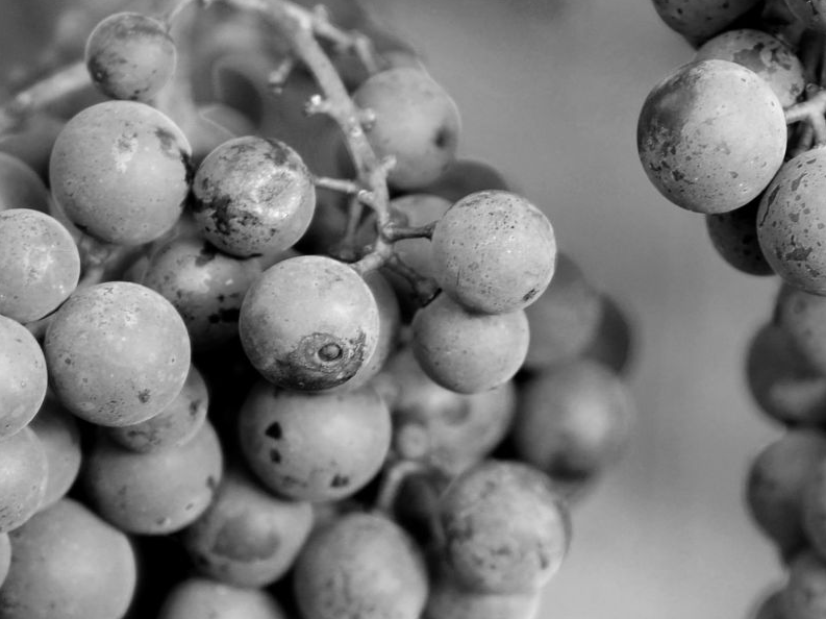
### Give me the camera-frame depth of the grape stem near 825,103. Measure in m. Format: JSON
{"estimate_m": 0.186}

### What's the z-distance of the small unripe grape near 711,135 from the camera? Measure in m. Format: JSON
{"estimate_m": 0.177}

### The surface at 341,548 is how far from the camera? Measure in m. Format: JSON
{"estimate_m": 0.207}

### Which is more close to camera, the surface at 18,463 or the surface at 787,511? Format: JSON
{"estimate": "surface at 18,463"}

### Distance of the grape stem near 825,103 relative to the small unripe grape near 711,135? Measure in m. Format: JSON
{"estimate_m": 0.015}

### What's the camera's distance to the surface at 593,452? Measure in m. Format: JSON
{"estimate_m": 0.225}

